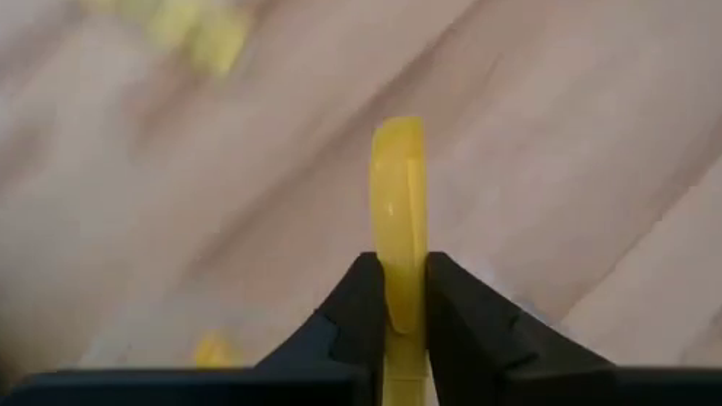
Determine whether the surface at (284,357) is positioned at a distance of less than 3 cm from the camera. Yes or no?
No

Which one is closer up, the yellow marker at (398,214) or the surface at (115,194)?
Pretty sure it's the yellow marker at (398,214).

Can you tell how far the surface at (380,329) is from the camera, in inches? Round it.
It's roughly 3 in from the lens.

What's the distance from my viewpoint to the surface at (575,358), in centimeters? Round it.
Close to 6 cm.

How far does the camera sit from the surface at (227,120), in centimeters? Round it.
The camera is 24 cm from the surface at (227,120).

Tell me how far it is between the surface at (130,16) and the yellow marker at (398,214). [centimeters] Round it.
It comes to 22 cm.

